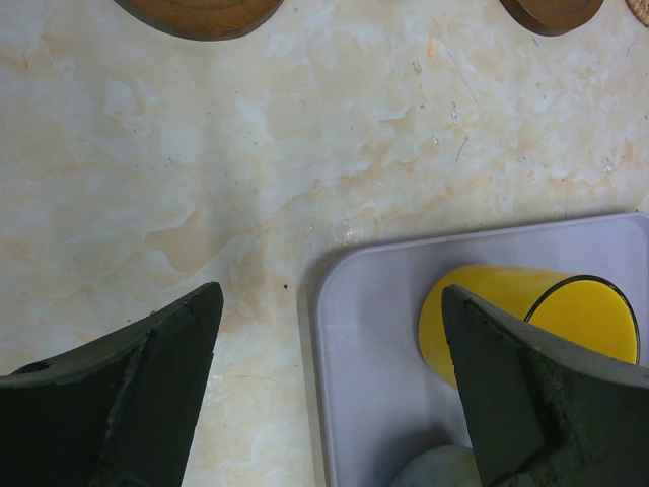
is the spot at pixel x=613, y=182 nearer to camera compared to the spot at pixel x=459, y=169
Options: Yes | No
No
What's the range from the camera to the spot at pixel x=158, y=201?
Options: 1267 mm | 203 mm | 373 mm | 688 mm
203 mm
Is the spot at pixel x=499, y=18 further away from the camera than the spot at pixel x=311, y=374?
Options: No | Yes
Yes
